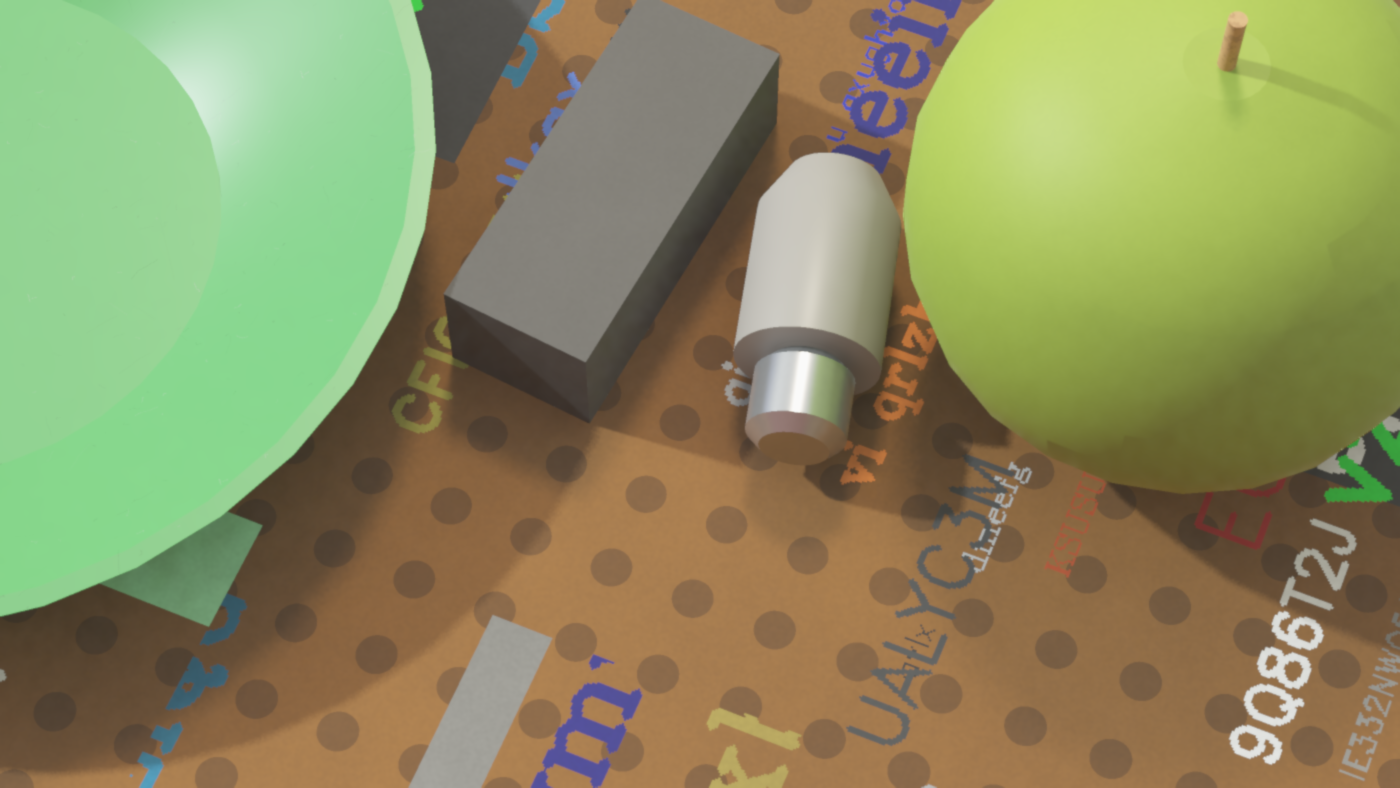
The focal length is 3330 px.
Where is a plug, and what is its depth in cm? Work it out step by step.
Pixel: (816, 304)
Endpoints: (790, 463), (841, 154)
Size in the image = sqrt((841 - 790)^2 + (463 - 154)^2) = 313 px
Actual size ≈ 4.7 cm
Distance from the camera = focal length * actual size / size in the image = 3330 * 4.7 / 313 = 50.0 cm
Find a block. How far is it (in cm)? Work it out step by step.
Pixel: (613, 207)
Endpoints: (502, 381), (722, 28)
Size in the image = sqrt((722 - 502)^2 + (381 - 28)^2) = 416 px
Actual size ≈ 6.3 cm
Distance from the camera = focal length * actual size / size in the image = 3330 * 6.3 / 416 = 50.4 cm
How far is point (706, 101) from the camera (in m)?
0.493
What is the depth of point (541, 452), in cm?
48.8
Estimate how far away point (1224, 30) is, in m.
0.434
